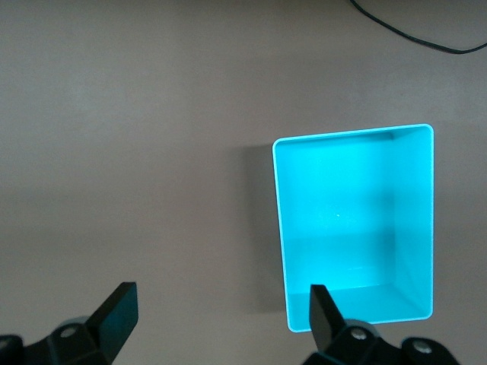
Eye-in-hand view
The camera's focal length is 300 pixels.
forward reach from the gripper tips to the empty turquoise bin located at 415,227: 32.1 centimetres
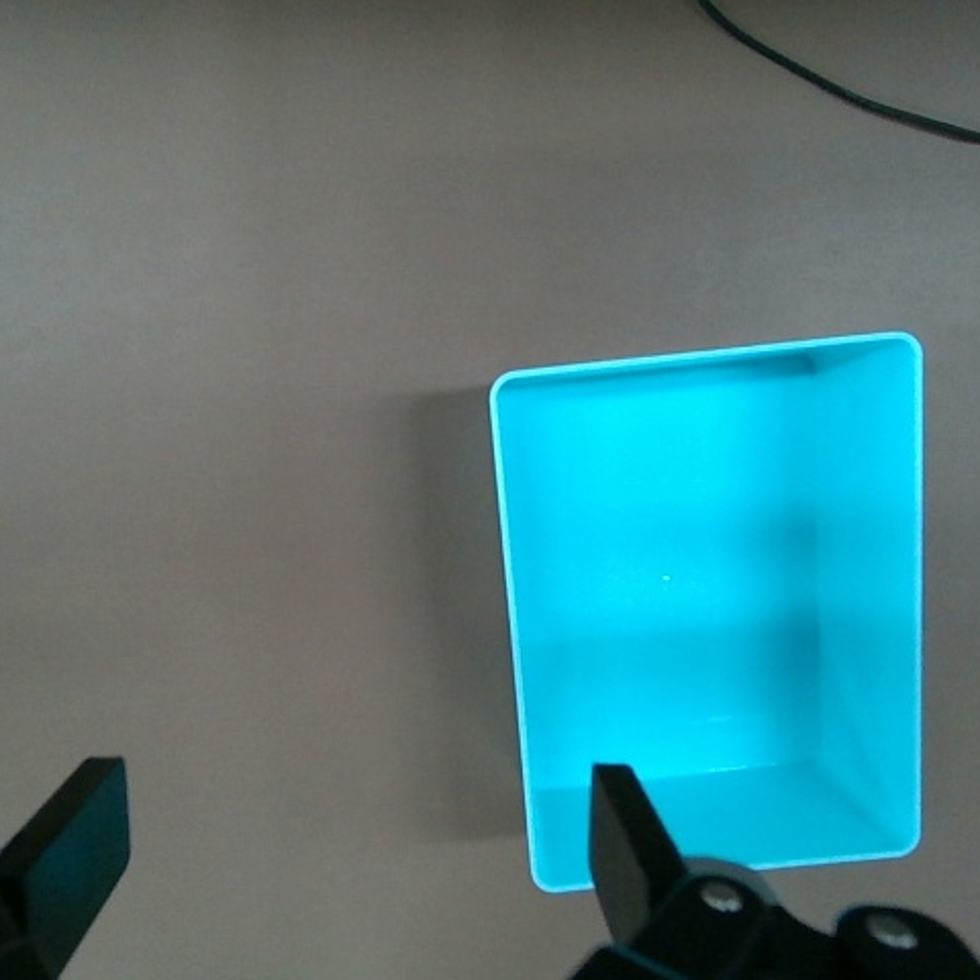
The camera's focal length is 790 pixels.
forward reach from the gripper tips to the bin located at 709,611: 37.6 centimetres
